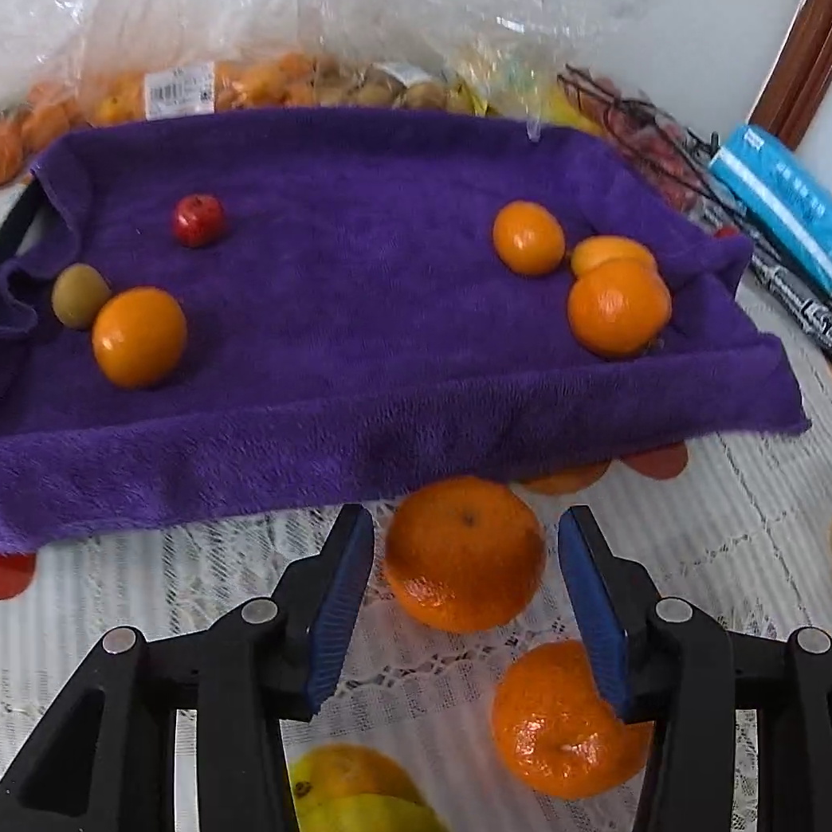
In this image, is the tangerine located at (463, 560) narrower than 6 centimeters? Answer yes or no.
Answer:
Yes
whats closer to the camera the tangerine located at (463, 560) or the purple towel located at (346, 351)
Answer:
The tangerine
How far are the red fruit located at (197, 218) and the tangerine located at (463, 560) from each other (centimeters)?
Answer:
17.4 centimeters
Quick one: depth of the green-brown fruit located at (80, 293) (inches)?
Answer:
5.3 inches
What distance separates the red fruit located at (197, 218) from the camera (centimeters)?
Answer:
17.7 centimeters
